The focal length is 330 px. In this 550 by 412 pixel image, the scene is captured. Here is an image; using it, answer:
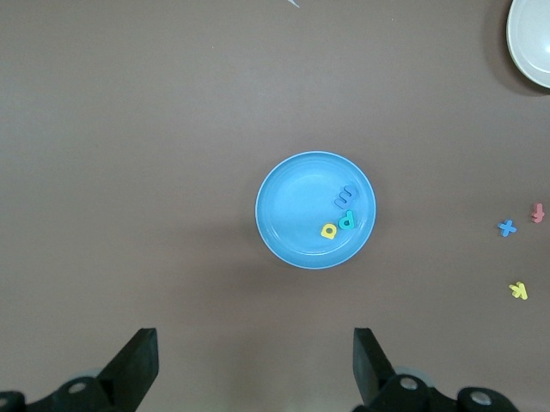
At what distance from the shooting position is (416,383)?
0.336ft

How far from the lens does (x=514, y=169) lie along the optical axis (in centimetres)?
55.6

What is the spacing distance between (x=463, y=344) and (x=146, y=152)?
2.179ft

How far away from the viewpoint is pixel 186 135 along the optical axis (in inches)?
21.58

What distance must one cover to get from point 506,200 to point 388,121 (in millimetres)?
247

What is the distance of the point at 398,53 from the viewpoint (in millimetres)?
523

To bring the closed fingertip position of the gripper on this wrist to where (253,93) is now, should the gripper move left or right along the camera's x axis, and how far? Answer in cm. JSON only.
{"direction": "left", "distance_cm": 2.9}

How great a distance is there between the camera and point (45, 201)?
569 millimetres

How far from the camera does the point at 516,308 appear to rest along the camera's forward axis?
60.0 cm

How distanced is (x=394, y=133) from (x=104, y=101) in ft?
1.563

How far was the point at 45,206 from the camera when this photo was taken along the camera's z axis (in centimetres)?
57.1

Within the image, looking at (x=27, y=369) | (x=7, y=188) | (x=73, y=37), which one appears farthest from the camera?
(x=27, y=369)

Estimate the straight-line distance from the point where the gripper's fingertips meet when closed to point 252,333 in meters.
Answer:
0.477

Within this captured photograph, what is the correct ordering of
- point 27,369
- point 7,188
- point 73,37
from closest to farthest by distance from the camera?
point 73,37
point 7,188
point 27,369

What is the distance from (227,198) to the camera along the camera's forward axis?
0.567 meters

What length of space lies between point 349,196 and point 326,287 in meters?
0.168

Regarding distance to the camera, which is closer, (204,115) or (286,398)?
(204,115)

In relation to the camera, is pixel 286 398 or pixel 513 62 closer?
pixel 513 62

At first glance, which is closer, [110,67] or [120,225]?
[110,67]

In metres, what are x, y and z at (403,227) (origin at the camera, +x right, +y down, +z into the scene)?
(0.218, 0.031, 0.575)

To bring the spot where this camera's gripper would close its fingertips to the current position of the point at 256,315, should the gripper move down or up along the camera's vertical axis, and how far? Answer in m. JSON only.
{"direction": "down", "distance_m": 0.130}

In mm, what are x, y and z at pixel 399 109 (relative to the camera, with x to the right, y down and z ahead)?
(197, -163, 539)

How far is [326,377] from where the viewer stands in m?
0.626

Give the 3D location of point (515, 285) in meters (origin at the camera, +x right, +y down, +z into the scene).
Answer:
(0.425, 0.135, 0.591)

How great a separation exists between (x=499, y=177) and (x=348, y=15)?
14.41 inches

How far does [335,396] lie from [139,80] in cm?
66.6

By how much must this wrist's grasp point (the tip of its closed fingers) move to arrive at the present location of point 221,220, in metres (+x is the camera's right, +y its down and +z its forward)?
(-0.087, -0.045, 0.409)
